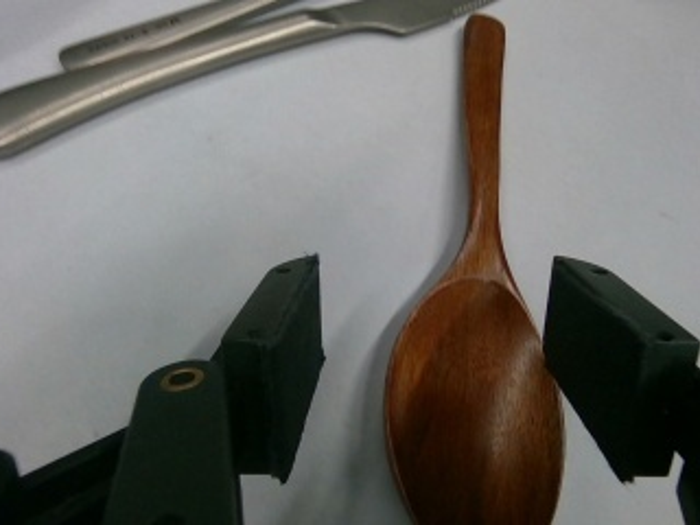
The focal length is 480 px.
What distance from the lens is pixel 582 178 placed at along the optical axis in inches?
6.12

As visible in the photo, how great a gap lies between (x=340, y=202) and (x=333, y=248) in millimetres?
16

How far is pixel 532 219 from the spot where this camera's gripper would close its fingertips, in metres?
0.054

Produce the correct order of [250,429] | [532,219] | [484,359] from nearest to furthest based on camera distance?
[250,429] → [484,359] → [532,219]

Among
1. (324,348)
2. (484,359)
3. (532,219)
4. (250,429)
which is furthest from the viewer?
(532,219)

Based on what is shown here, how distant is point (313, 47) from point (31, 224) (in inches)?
4.09

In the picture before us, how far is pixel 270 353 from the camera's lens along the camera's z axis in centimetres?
6.8

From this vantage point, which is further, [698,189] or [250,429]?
[698,189]

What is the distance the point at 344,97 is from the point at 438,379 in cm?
10.5

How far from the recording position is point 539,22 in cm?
19.3

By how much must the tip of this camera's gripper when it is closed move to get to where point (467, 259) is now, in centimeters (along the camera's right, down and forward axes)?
(1.1, -0.8, 1.3)

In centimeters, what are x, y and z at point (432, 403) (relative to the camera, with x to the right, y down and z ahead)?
(1.6, 2.8, 9.2)

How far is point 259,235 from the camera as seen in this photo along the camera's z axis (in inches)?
5.21

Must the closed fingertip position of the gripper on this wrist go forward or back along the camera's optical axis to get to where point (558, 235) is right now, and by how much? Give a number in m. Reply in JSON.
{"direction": "forward", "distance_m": 0.031}

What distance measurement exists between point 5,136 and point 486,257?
0.430 feet

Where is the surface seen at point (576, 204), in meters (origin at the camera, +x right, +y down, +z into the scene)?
(0.075, -0.019, 0.150)

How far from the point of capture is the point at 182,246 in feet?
0.421

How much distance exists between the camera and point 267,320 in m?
0.074

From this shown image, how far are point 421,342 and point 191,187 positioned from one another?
8.0cm

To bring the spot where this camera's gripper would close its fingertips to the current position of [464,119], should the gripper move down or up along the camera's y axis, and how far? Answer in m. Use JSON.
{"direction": "up", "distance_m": 0.057}

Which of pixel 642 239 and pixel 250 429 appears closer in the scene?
pixel 250 429

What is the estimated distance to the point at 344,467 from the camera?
0.107m

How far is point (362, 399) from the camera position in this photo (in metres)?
0.111

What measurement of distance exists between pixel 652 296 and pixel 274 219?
0.378 ft

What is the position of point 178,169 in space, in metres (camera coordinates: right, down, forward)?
(-0.048, -0.026, 0.140)

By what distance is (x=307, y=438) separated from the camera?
0.359 feet

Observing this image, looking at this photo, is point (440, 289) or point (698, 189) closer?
point (440, 289)
